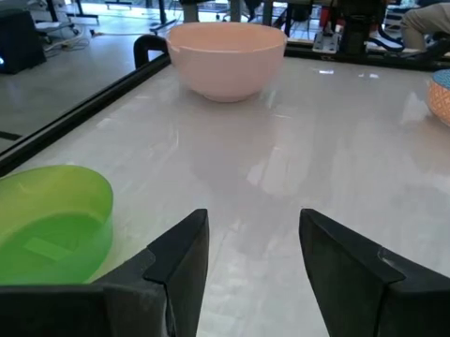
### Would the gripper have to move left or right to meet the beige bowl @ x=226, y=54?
I'm going with left.

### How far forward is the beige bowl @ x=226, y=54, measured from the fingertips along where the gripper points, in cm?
Something like 33.8 centimetres.

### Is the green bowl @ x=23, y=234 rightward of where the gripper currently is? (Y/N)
N

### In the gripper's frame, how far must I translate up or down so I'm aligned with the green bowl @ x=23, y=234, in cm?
Go 8.5 centimetres down.

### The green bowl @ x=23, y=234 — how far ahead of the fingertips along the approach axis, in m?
Roughly 0.129 metres ahead of the tips.

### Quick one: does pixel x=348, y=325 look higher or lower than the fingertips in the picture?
In the picture, pixel x=348, y=325 appears lower than the fingertips.

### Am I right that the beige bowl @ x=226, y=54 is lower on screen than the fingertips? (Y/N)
N.

